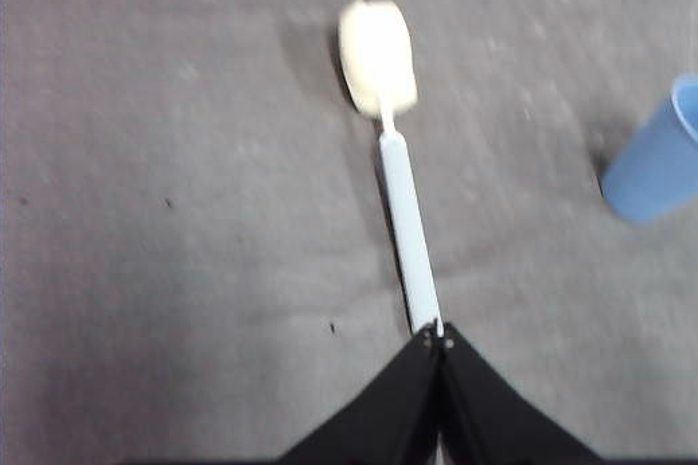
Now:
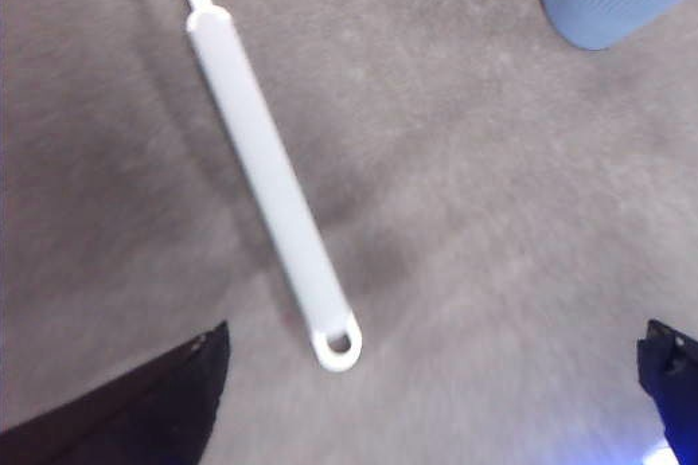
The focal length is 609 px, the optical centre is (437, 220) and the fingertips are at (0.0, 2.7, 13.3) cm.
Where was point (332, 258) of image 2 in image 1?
[434, 296]
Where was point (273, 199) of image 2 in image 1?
[409, 246]
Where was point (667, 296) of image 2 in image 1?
[673, 399]
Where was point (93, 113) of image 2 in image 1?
[311, 177]
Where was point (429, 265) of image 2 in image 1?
[498, 322]
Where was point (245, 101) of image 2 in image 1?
[404, 188]
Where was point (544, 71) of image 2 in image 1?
[595, 225]
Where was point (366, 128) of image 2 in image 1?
[470, 228]
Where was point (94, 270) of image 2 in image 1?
[293, 261]
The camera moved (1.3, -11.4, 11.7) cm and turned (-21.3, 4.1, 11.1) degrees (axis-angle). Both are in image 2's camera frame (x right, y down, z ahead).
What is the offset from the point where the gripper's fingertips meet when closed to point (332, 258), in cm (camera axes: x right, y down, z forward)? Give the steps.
In image 1: (434, 296)
Lens distortion: small
Corrected for the turn = (434, 296) rotated by (21.3, -4.1, -11.1) degrees = (382, 71)
Disparity in y = 71 − 258 = -187 px
Pixels from centre = 71 − 220 = -149 px
Depth = (focal length × move down − pixels from centre × move ahead) ÷ disparity = (609 × (-11.4) − (-149) × 11.7) ÷ (-187) = (-6942.6 − (-1743.3)) ÷ (-187) = -5199.3 ÷ (-187) = 27.8 cm
Right of the camera = (x − centre x) × depth ÷ focal length = (332 − 437) × 27.8 ÷ 609 = -4.8 cm
Down from the camera = (y − centre y) × depth ÷ focal length = (258 − 220) × 27.8 ÷ 609 = 1.7 cm
Offset = (right, down, depth) − fingertips = (-4.8, 1.7, 27.8) − (0.0, 2.7, 13.3) = (-4.8, -1.0, 14.5) cm
Between the fingers? no
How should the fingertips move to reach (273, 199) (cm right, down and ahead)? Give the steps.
In image 1: (409, 246)
Lens distortion: small
Corrected for the turn = (409, 246) rotated by (21.3, -4.1, -11.1) degrees = (345, 23)
Disparity in y = 23 − 199 = -176 px
Pixels from centre = 23 − 220 = -197 px
Depth = (focal length × move down − pixels from centre × move ahead) ÷ disparity = (609 × (-11.4) − (-197) × 11.7) ÷ (-176) = (-6942.6 − (-2304.9)) ÷ (-176) = -4637.7 ÷ (-176) = 26.4 cm
Right of the camera = (x − centre x) × depth ÷ focal length = (273 − 437) × 26.4 ÷ 609 = -7.1 cm
Down from the camera = (y − centre y) × depth ÷ focal length = (199 − 220) × 26.4 ÷ 609 = -0.9 cm
Offset = (right, down, depth) − fingertips = (-7.1, -0.9, 26.4) − (0.0, 2.7, 13.3) = (-7.1, -3.6, 13.1) cm
Between the fingers? no
